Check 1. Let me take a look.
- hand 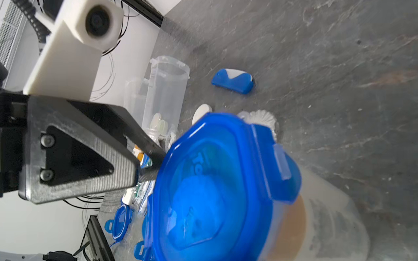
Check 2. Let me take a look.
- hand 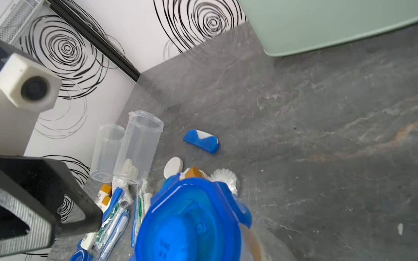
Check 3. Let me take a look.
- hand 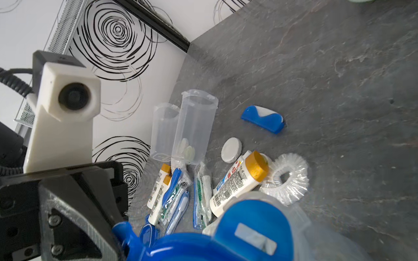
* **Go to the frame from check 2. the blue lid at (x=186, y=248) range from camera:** 13.0cm
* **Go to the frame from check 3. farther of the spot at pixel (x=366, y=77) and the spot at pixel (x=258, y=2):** the spot at pixel (x=258, y=2)
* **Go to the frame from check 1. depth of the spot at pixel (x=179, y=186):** 12.0cm
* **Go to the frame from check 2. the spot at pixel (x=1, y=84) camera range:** 14.6cm
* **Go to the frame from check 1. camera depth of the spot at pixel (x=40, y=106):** 12.8cm
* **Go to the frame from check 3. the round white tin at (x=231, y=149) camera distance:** 40.5cm
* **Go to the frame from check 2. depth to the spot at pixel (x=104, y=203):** 48.7cm
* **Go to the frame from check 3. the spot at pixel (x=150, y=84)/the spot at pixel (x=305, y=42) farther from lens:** the spot at pixel (x=150, y=84)
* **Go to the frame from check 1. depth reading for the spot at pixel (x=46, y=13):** 15.2cm
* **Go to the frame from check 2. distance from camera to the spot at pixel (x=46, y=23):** 71.5cm
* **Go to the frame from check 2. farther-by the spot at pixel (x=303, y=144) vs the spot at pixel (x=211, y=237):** 16.2cm
